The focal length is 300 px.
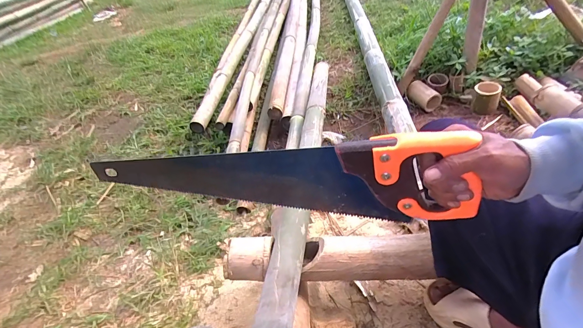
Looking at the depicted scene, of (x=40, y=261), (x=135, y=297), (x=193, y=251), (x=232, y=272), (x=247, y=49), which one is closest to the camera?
(x=232, y=272)

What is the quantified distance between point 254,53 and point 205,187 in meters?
1.194

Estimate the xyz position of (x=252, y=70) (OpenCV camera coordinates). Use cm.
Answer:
(-17.1, -40.7, 129.8)

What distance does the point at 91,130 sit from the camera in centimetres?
146.6

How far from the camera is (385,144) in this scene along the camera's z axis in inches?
12.82

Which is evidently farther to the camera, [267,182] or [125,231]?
[125,231]

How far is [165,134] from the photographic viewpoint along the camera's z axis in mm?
1338

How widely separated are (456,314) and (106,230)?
100.7 cm

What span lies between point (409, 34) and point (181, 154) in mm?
1091

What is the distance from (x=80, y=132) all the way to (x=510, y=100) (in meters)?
1.865

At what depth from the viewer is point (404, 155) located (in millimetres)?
318

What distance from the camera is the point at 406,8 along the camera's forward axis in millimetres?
1580

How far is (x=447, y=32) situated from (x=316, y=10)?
0.925 meters

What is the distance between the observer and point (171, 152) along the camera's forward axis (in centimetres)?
125.2

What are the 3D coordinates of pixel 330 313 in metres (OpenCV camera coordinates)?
(0.086, 0.326, 0.654)

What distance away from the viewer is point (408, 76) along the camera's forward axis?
1.135 metres

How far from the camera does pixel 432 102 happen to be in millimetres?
1131

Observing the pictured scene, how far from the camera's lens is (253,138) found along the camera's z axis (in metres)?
1.168

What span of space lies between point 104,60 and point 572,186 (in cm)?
243.8

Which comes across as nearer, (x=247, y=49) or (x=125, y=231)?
(x=125, y=231)

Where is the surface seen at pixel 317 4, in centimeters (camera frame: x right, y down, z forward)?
(16.4, -99.8, 187.2)

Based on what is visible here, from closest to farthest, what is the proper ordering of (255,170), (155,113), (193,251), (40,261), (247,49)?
(255,170)
(193,251)
(40,261)
(155,113)
(247,49)

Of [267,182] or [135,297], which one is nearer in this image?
[267,182]
